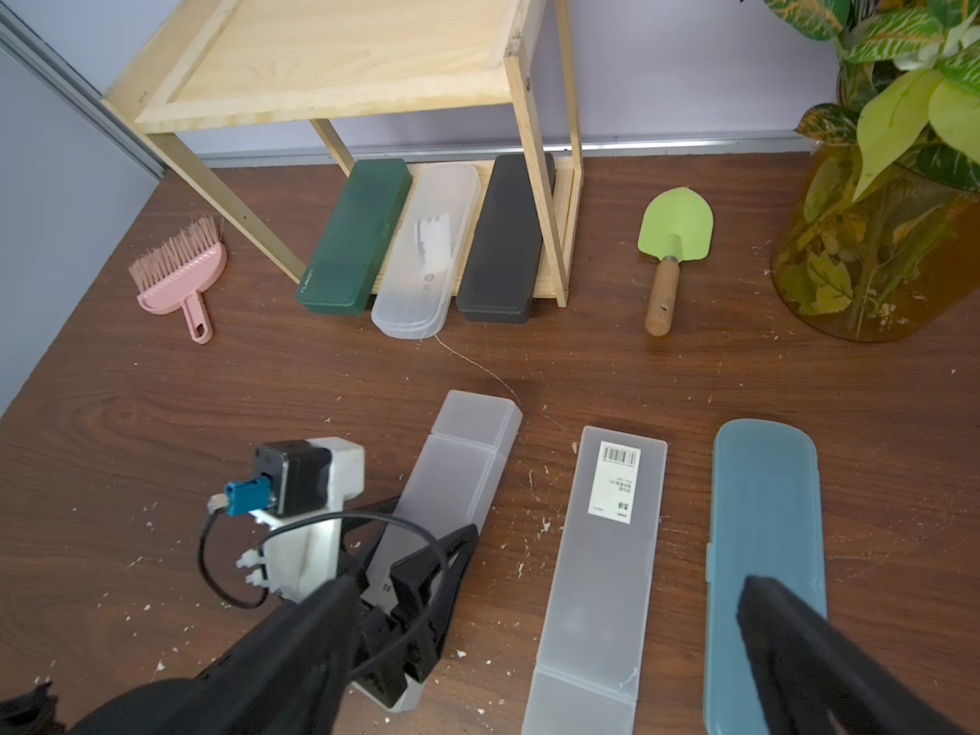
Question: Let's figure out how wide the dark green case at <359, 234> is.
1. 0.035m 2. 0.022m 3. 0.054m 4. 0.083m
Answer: 4

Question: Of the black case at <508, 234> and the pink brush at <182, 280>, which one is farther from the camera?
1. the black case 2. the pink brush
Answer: 2

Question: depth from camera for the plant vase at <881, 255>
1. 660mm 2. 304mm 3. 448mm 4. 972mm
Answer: 2

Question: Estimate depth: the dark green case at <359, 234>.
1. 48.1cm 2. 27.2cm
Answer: 1

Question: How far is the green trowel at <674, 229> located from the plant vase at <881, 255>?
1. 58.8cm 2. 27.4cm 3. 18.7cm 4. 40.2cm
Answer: 3

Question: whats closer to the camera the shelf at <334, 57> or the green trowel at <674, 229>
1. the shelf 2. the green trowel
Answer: 1

